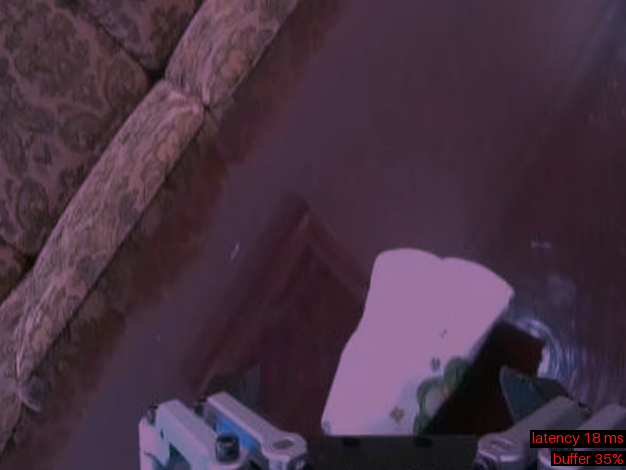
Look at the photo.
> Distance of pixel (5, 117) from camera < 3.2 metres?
yes
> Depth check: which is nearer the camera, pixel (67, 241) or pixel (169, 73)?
pixel (67, 241)
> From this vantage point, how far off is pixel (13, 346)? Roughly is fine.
1.2 metres
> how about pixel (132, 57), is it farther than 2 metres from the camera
no
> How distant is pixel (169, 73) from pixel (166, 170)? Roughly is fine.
0.5 metres
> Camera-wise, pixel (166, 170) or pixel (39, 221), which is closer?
pixel (166, 170)
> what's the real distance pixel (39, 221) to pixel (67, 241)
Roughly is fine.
0.3 metres
